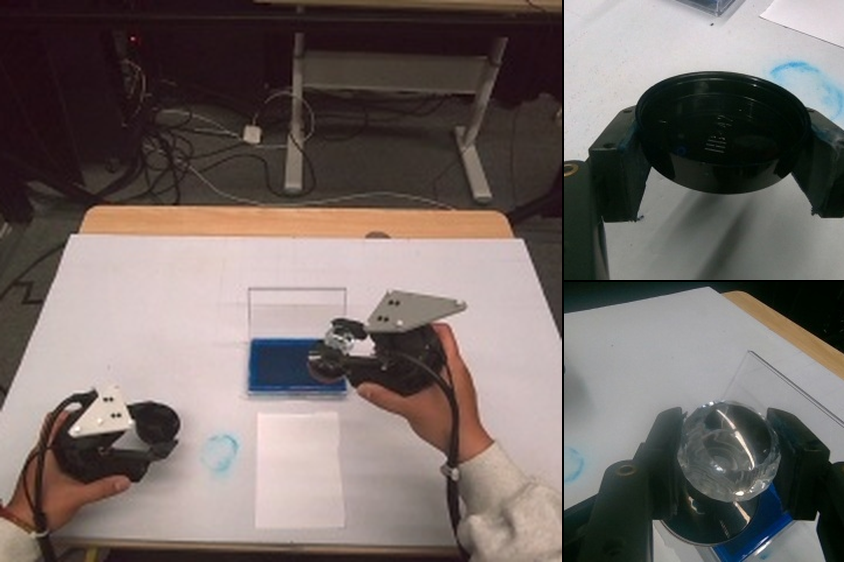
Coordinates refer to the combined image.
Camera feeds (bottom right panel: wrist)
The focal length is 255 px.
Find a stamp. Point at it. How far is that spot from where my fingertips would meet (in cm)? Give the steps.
Where the fingertips would meet: pixel (723, 436), depth ≈ 11.2 cm
Stamp: pixel (729, 448), depth ≈ 8.8 cm
Ahead = object depth - fingertip depth = 8.8 - 11.2 = -2.4 cm
Right of the fingertips ≈ 0.0 cm
Down from the fingertips ≈ 0.3 cm
Total distance = sqrt(ahead^2 + right^2 + down^2) = sqrt((-2.4)^2 + 0.0^2 + 0.3^2) = 2.4 cm
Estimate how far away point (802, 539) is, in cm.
22.2
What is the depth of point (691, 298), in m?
0.513
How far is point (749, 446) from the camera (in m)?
0.088
